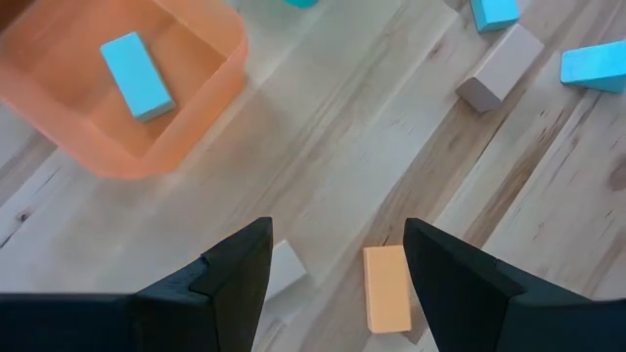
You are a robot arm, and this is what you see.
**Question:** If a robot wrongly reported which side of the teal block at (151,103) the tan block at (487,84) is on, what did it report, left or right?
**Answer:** Left.

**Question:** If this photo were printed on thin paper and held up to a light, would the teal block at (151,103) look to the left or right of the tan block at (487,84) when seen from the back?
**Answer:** Right.

